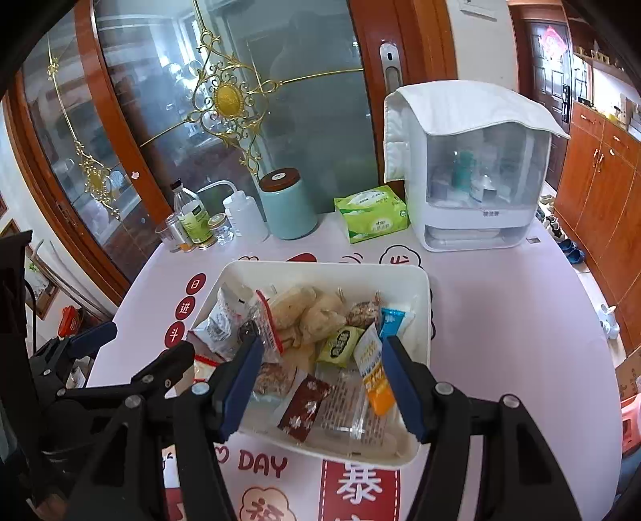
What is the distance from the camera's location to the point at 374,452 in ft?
0.705

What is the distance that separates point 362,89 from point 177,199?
496 mm

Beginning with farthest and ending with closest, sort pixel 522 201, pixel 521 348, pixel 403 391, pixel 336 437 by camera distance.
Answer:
1. pixel 522 201
2. pixel 521 348
3. pixel 336 437
4. pixel 403 391

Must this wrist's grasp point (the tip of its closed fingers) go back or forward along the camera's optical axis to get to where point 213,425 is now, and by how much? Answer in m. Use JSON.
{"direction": "back", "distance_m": 0.065}

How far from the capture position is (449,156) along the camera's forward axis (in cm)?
29.9

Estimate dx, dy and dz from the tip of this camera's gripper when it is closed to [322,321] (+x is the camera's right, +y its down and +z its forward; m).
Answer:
(0.000, 0.024, 0.191)

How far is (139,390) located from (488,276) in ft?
1.584

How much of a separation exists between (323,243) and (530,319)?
43.2cm

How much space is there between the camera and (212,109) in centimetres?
41.7

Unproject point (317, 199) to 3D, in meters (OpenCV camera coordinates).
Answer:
(-0.010, -0.194, 0.605)

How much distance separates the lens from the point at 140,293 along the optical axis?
54.9cm

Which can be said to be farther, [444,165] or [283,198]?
[283,198]

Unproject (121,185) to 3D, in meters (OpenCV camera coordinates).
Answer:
(-1.341, -0.603, 1.145)

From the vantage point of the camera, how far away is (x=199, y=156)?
0.512 m

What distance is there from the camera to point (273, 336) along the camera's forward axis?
276 millimetres

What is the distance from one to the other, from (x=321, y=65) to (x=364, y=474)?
0.676m

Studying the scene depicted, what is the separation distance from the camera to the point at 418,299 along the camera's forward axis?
1.087 ft

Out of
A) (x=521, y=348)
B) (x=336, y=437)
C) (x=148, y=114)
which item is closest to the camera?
(x=336, y=437)

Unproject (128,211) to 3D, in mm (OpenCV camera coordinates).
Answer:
(-1225, -407, 1161)

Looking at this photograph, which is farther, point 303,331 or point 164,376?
point 303,331

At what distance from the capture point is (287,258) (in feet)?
1.655

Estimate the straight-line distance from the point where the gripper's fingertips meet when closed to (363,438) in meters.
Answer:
0.172

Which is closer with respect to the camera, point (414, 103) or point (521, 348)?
point (414, 103)

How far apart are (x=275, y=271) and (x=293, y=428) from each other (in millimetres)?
234

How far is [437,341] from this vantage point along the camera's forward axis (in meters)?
0.318

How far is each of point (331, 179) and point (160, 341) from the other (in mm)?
538

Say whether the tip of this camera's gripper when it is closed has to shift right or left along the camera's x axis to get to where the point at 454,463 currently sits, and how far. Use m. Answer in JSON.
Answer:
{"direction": "right", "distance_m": 0.036}
